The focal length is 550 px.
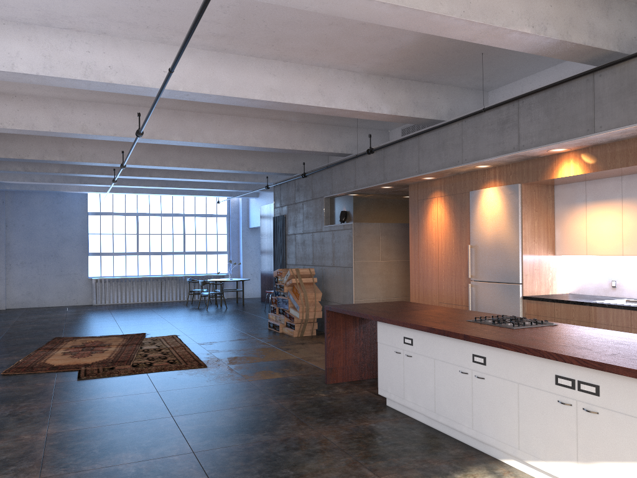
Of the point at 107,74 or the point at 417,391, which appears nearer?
the point at 417,391

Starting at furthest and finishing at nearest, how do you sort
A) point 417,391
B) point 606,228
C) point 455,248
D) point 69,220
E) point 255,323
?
point 69,220
point 255,323
point 455,248
point 606,228
point 417,391

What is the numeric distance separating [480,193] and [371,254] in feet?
10.1

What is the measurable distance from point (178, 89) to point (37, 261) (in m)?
13.4

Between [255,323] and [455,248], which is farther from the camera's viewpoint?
[255,323]

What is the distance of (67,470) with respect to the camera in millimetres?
4143

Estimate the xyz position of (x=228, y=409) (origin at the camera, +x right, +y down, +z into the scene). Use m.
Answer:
(-1.18, 1.64, 5.72)

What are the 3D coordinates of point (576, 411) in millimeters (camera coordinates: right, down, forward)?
(1499, 1022, 3521)

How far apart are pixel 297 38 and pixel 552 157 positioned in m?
3.21

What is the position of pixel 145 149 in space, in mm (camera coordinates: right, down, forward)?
(-4100, -2131, 11513)

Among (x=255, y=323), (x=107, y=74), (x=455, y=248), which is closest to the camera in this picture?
(x=107, y=74)

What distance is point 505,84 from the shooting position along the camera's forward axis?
308 inches

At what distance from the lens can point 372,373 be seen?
703 centimetres

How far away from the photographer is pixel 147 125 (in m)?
8.84

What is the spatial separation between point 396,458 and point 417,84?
204 inches

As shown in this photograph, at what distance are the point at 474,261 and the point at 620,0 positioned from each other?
354 cm

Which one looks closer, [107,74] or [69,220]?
[107,74]

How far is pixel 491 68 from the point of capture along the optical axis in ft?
23.3

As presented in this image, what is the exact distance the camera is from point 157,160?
1161cm

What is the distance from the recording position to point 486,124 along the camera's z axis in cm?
667

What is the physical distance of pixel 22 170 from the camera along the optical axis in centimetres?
1212

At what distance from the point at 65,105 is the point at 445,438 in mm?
7283

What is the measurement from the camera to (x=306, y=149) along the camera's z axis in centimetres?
1003
